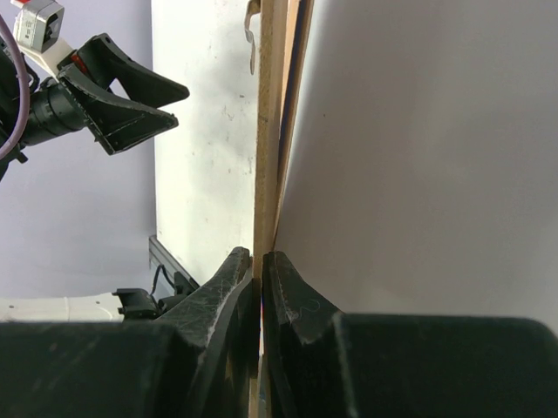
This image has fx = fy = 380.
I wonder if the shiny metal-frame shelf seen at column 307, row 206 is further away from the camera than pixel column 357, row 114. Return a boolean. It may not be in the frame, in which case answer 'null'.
null

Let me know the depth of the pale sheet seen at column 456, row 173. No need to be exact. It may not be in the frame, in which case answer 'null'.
0.27 m.

